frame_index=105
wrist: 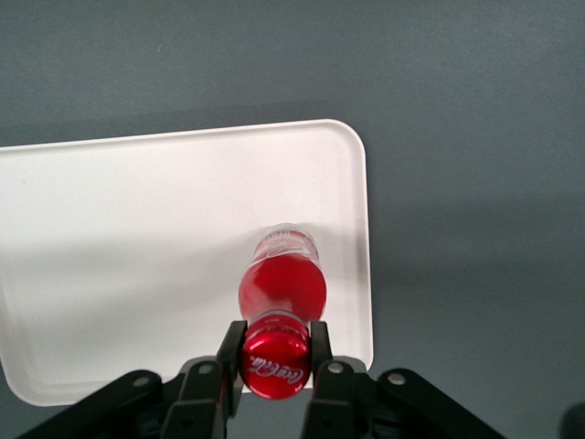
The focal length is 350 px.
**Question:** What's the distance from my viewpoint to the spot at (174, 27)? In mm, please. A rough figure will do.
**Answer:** 298 mm

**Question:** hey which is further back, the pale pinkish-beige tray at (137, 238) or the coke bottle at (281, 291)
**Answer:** the pale pinkish-beige tray

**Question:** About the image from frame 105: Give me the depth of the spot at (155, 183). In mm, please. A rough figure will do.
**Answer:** 326 mm

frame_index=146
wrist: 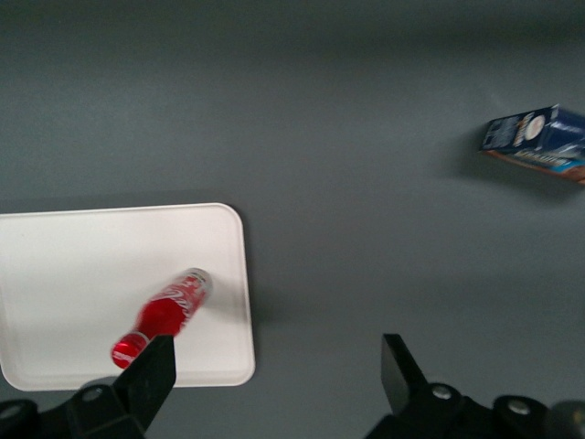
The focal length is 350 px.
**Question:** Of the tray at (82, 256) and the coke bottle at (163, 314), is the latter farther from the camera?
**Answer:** no

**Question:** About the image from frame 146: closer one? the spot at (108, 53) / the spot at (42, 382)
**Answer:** the spot at (108, 53)

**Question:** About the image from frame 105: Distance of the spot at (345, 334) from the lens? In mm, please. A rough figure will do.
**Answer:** 359 mm

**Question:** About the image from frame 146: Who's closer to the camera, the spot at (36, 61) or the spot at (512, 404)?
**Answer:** the spot at (512, 404)

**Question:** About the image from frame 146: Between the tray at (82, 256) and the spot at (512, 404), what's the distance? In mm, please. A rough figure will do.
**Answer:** 537 mm

